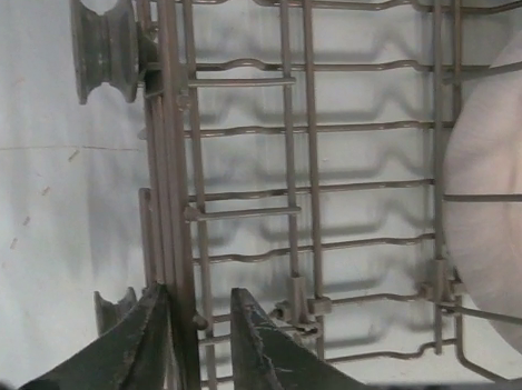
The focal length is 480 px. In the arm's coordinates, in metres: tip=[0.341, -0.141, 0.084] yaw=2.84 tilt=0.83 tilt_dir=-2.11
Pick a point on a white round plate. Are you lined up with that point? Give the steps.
White round plate: pixel (504, 147)
Going straight down, the gripper lands at: (158, 264)
Offset right in the picture ≈ 0.156 m
Offset up in the picture ≈ 0.055 m
Picture right, in the arm's axes = (cos(yaw), sin(yaw)) = (cos(2.84), sin(2.84)) = (-0.955, 0.297)
Picture up, in the arm's axes = (-sin(yaw), cos(yaw)) = (-0.297, -0.955)
Move = offset right · picture right + offset up · picture up = 0.156 · (-0.955, 0.297) + 0.055 · (-0.297, -0.955) = (-0.165, -0.006) m
New position = tip + move = (0.341, -0.141) + (-0.165, -0.006) = (0.176, -0.147) m
Distance to move = √((-0.165)² + (-0.006)²) = 0.165 m
Lined up (within 0.02 m)? 0.165 ≥ 0.02, so no
